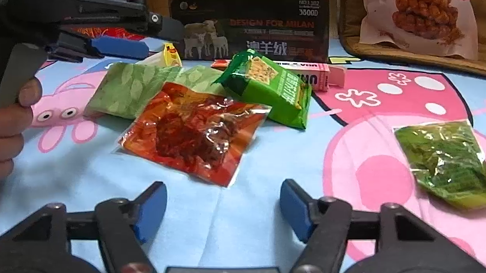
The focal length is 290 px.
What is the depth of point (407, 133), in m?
0.190
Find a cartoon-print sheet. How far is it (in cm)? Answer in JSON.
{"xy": [81, 200], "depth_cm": 16.5}
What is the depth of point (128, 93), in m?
0.240
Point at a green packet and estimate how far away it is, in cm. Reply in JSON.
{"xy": [268, 89], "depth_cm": 21.7}
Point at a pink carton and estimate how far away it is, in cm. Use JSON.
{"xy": [323, 73], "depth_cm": 26.2}
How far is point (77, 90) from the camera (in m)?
0.316
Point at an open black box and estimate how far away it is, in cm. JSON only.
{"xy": [249, 28], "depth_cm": 33.9}
